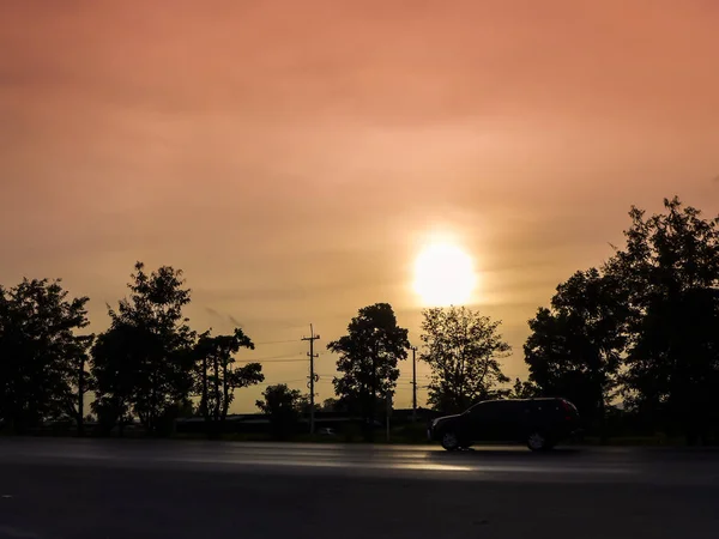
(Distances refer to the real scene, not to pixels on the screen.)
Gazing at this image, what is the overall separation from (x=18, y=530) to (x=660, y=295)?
36.0 meters

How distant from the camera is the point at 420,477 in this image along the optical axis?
18562mm

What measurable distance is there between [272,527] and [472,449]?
20788 mm

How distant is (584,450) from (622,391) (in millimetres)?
15746

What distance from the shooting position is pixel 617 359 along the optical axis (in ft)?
198

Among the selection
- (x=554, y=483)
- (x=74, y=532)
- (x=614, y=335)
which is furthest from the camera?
(x=614, y=335)

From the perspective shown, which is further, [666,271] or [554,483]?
[666,271]

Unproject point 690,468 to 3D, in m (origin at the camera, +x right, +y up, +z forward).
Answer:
(7.40, -4.45, 19.98)

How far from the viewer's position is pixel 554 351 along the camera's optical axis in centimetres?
6300

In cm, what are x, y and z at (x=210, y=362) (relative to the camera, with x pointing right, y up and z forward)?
(-1187, -739, 7119)

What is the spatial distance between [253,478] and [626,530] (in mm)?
9404

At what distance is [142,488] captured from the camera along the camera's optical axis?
58.1 feet

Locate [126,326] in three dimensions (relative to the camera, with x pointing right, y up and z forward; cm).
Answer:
(-1650, -403, 6334)

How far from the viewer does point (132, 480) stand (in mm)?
19141

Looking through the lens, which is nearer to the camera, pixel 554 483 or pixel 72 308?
pixel 554 483

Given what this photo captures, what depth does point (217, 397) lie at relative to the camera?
232 feet

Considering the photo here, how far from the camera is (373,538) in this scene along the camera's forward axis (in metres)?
11.4

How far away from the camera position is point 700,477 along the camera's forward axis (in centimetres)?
1769

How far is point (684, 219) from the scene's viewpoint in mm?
44031

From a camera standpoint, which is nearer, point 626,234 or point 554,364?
point 626,234

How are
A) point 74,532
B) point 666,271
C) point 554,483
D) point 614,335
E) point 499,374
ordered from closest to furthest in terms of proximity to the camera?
point 74,532
point 554,483
point 666,271
point 614,335
point 499,374

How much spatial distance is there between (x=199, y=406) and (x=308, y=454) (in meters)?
43.1

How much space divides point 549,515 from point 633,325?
34.3 meters
